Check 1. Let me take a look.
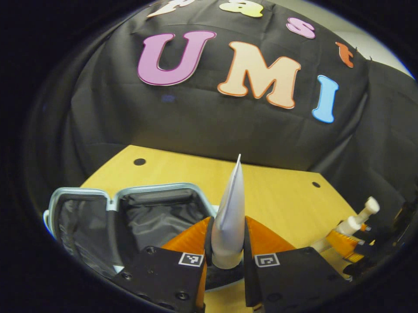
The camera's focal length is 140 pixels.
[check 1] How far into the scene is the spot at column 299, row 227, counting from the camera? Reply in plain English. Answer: About 30.7 cm from the camera.
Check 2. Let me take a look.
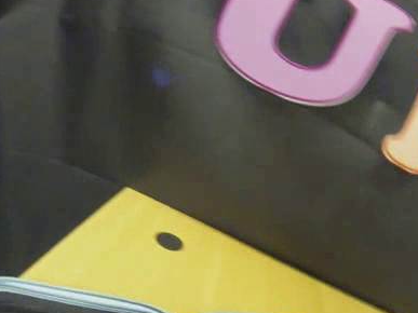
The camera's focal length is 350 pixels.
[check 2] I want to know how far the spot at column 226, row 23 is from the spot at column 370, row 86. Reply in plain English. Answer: 28.3 cm or so.
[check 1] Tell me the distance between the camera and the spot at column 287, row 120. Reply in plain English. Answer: The spot at column 287, row 120 sits about 51.8 cm away.
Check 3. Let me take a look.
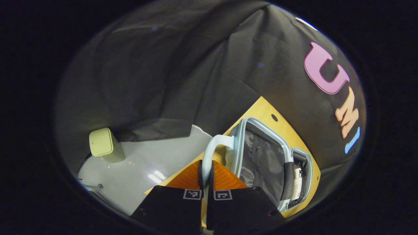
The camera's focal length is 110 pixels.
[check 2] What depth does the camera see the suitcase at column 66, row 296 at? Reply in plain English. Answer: The suitcase at column 66, row 296 sits about 28.8 cm away.
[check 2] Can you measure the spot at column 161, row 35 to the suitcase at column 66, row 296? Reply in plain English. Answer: That's roughly 51.4 cm.
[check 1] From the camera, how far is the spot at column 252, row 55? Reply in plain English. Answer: Somewhere near 38.9 cm.
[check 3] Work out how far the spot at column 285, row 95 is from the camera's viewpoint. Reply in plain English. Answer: The depth is 47.7 cm.
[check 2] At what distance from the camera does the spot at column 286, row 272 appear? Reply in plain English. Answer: Approximately 67.3 cm.
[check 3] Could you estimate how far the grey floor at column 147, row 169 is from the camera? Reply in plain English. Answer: Somewhere near 56.6 cm.
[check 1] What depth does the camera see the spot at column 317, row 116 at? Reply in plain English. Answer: 48.9 cm, roughly.
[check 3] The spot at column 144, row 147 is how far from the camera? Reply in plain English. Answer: The depth is 65.8 cm.
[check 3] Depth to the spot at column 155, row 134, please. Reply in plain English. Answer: Its depth is about 68.4 cm.
